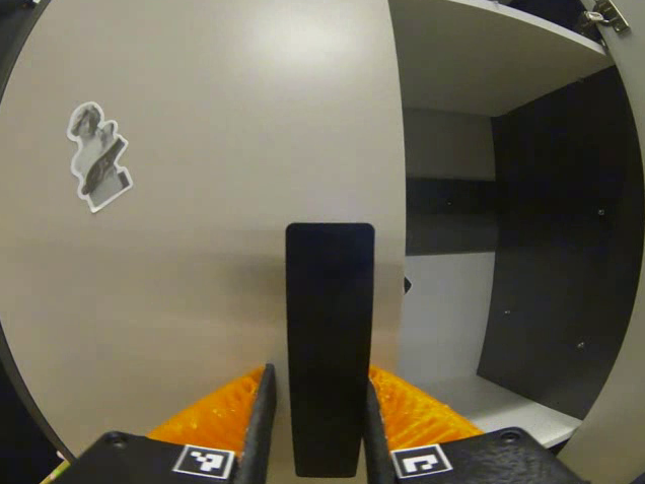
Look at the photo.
I want to know how far point column 148, row 441 is from the camera. (in millimetres)
Answer:
65 mm
For this image, determine the depth of point column 139, row 360. (in millimetres)
Answer:
143 mm
At what distance from the camera does point column 318, row 128 appear in millimetres?
Answer:
140 mm
Point column 276, row 74 is how far from point column 318, row 128 in millimetres?
Answer:
38 mm
If you stretched a string from point column 139, row 360 straight to point column 148, row 441, how long would it be in millimetres?
Answer:
93 mm
What depth would a depth sensor at the camera report for point column 563, row 58 in millimetres?
Answer:
195 mm
Could you estimate how far point column 503, row 324 is from the camera in millimetres?
Answer:
422 mm
